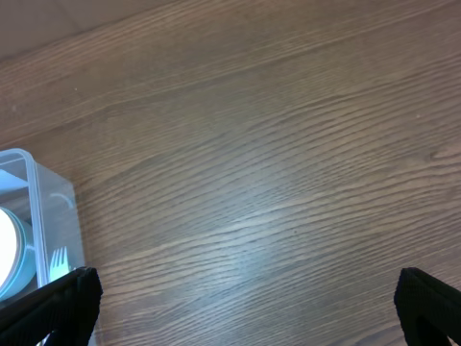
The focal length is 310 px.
Q1. Q: how far are the fingertips from the container @ (35, 192), in mm?
A1. 312 mm.

